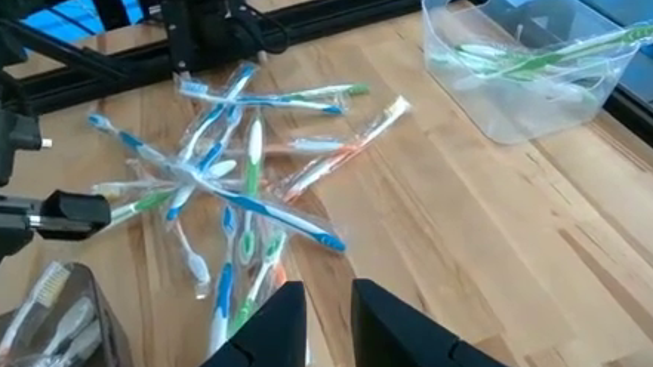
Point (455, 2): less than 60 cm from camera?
nope
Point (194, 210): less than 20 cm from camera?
nope
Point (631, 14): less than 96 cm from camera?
nope
